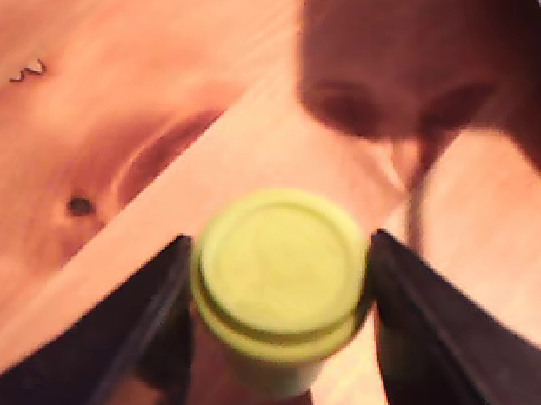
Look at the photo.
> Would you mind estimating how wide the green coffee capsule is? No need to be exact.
The width across the green coffee capsule works out to 3 cm.
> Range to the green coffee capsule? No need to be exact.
The green coffee capsule lies at roughly 12 cm from the camera.
